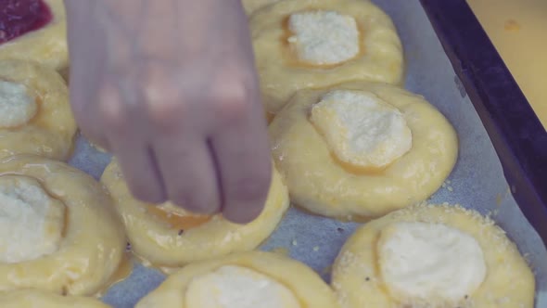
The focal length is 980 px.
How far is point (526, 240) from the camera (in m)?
0.466
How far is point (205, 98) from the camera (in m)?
0.333
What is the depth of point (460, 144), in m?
0.525
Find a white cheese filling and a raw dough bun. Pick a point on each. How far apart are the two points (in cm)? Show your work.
White cheese filling: pixel (362, 128), depth ≈ 50.6 cm
Raw dough bun: pixel (186, 227), depth ≈ 47.7 cm
Offset in the image plane ≈ 10.1 cm
Depth offset = 50.6 - 47.7 = 2.9 cm
Total distance = √(offset in the image plane² + depth offset²) = √(10.1² + 2.9²) = 10.5 cm
